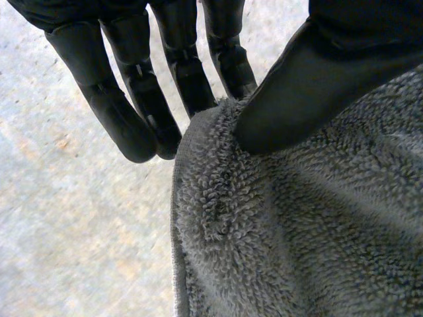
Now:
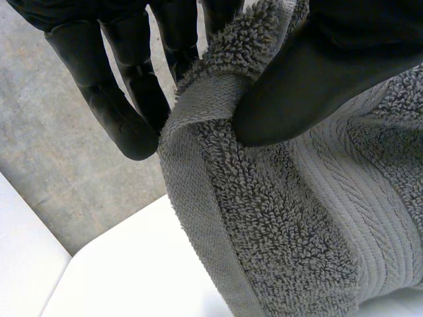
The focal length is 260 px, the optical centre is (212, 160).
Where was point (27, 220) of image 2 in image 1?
out of view
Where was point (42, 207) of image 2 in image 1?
out of view
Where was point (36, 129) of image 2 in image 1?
[12, 279]
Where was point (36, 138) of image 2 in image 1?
[12, 290]
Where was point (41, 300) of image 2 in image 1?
out of view
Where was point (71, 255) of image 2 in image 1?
out of view
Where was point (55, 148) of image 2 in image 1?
[36, 297]
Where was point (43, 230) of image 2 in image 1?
out of view
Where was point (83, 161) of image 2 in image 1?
[73, 306]
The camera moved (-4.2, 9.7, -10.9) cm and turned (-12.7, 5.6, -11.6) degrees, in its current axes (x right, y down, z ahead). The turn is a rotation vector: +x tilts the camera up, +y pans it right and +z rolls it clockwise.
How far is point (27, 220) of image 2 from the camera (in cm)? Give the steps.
Same point in image 1: out of view, so can't triangulate
Depth: about 52.2 cm
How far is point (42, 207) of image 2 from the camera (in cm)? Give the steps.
Same point in image 1: out of view, so can't triangulate
Depth: about 57.3 cm
